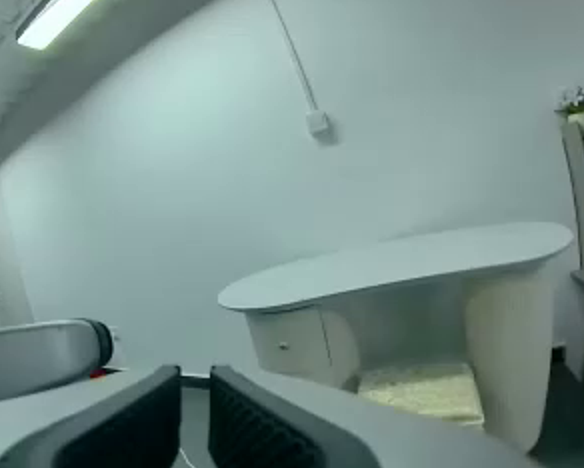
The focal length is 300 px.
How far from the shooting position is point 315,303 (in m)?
0.875

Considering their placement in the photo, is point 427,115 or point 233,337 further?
point 233,337

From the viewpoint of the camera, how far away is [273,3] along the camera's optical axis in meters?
1.257

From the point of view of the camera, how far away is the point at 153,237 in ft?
5.270

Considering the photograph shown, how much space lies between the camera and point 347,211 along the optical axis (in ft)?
4.499

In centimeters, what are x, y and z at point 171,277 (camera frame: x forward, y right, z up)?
(162.3, -67.8, -25.4)

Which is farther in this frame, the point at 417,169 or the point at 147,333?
the point at 147,333

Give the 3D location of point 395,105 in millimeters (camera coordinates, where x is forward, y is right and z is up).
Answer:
(1250, 448, 524)

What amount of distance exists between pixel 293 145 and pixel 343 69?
399 millimetres

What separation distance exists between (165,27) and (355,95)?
1.095 meters

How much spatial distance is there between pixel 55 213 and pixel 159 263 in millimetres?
1041

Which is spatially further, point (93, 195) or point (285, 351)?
point (93, 195)

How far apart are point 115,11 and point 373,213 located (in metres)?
1.920

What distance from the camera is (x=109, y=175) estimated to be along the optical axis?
63.32 inches

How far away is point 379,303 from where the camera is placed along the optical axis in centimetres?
138.4

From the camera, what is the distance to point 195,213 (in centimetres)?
152.2

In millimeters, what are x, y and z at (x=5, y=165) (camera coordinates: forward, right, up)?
(1849, -2497, 637)

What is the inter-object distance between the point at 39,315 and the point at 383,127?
2952mm

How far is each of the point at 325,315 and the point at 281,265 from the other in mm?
528

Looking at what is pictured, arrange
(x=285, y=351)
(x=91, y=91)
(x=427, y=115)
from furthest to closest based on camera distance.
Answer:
(x=91, y=91) → (x=427, y=115) → (x=285, y=351)

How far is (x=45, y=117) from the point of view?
1662 millimetres

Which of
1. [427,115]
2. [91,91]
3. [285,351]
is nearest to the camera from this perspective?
[285,351]

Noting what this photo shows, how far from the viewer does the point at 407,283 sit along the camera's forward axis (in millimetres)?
829
